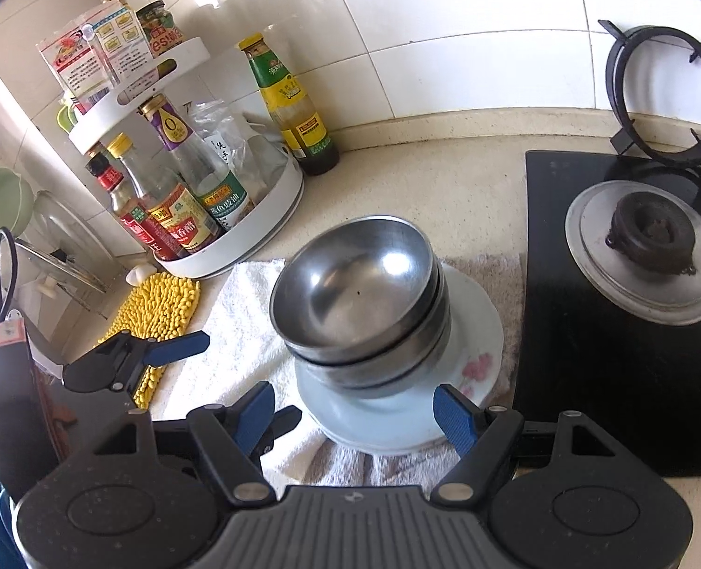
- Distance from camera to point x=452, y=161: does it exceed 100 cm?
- Nope
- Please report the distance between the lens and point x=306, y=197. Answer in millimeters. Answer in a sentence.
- Relative to the camera, point x=306, y=197 sits at a depth of 543 mm.
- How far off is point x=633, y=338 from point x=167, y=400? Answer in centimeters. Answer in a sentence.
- The distance of point x=167, y=400 from point x=633, y=338 is about 51.5 cm.
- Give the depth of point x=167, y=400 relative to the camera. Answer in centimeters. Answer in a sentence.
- The depth of point x=167, y=400 is 38.3 cm.
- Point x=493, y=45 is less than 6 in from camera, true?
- Nope
